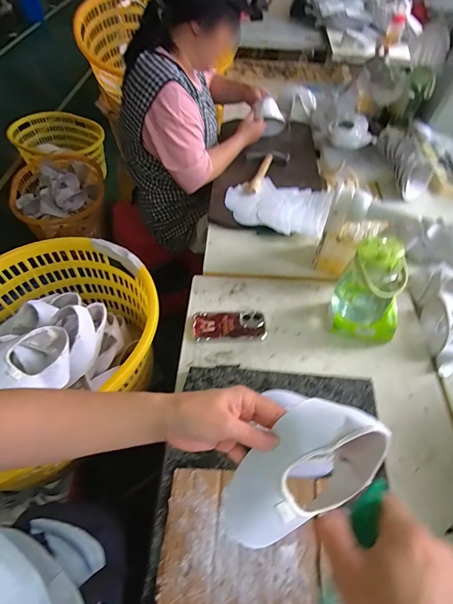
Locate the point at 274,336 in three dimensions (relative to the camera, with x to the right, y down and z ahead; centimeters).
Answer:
(10.8, 8.2, 78.7)

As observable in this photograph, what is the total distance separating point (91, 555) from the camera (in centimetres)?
40.1

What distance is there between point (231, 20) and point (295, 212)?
54.1 cm

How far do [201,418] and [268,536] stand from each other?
15.5cm

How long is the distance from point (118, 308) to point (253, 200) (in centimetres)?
50.9

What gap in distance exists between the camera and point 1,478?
549 millimetres

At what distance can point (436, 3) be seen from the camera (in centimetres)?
114.6

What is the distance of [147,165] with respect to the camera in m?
1.163

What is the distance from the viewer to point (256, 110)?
3.812 feet

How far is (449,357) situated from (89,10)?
1.730 m

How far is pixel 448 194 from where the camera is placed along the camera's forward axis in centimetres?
115.4

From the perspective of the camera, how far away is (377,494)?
0.787ft

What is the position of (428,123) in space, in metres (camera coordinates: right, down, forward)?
(0.750, -0.657, 1.344)

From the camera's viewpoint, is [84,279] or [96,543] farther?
[84,279]

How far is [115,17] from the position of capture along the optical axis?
1.557m

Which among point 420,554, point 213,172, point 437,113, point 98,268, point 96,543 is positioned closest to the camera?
point 420,554

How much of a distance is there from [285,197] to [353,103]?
1.974ft

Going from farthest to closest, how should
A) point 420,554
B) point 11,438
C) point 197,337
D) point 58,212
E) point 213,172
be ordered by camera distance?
point 58,212
point 213,172
point 197,337
point 11,438
point 420,554

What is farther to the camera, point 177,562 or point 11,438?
point 177,562

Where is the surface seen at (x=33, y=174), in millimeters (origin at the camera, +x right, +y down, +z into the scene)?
(-1065, -693, 1987)

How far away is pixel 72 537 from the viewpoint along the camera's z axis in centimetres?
41.9

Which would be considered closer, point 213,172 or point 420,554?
point 420,554

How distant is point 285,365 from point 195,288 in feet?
0.980
